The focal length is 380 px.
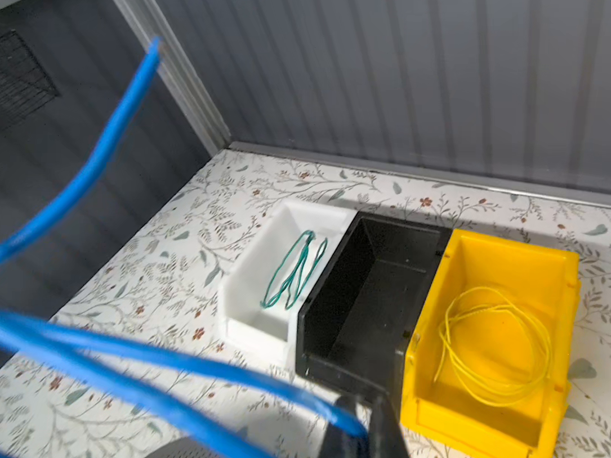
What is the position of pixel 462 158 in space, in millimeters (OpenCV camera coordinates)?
(244, -103, 552)

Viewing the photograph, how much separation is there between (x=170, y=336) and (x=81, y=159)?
0.36 m

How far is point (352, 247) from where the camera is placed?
0.45 meters

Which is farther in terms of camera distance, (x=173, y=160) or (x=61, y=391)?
(x=173, y=160)

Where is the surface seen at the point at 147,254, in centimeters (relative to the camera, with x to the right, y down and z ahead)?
(-26.2, 3.8, 70.7)

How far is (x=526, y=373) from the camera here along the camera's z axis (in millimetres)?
343

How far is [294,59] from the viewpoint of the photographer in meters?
0.61

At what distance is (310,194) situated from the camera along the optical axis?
650mm

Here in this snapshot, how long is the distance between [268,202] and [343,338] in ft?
0.98

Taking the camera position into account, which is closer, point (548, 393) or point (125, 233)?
point (548, 393)

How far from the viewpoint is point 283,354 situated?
42.7 cm

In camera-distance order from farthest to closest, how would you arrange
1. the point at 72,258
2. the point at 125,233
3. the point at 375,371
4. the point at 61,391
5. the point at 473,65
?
the point at 125,233, the point at 72,258, the point at 61,391, the point at 473,65, the point at 375,371

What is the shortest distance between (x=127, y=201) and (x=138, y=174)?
0.05 metres

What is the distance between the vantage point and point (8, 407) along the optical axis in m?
0.59

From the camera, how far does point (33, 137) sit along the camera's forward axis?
66.7 cm

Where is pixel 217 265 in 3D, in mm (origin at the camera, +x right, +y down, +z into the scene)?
(-130, 50, 622)

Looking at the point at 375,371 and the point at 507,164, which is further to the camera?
the point at 507,164

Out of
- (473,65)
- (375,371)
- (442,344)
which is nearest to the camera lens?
(442,344)

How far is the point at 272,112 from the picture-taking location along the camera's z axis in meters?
0.75

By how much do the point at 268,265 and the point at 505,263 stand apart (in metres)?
0.30

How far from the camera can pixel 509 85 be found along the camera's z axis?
0.43m

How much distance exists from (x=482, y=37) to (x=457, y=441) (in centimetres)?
39.8

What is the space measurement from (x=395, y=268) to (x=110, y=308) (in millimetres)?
449
